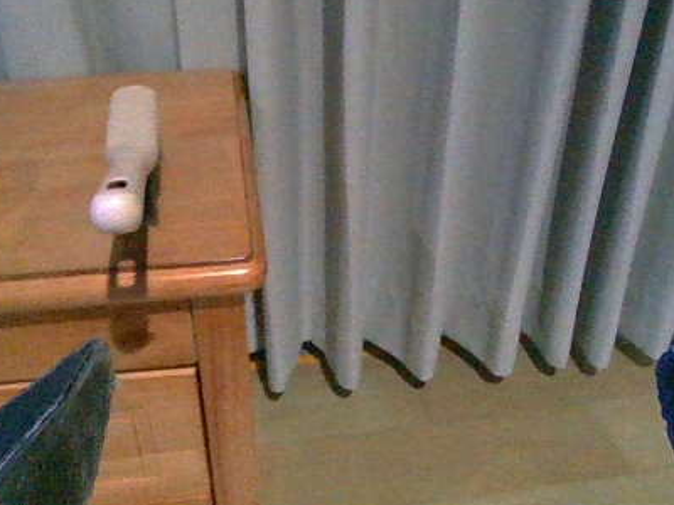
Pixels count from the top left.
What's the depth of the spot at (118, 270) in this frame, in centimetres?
Seen from the camera, the spot at (118, 270) lies at a depth of 45.6 cm.

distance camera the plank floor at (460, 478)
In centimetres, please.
The depth of the plank floor at (460, 478) is 89.5 cm.

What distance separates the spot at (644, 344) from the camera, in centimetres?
The camera sees the spot at (644, 344) at a depth of 112.7 cm.

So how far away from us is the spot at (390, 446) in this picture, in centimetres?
From where the picture was taken, the spot at (390, 446) is about 94.2 cm away.

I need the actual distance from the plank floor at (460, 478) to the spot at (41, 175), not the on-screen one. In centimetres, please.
Taking depth into account, the plank floor at (460, 478) and the spot at (41, 175) are 64.1 cm apart.

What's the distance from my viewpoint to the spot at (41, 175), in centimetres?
The camera's distance to the spot at (41, 175) comes out to 56.3 cm.

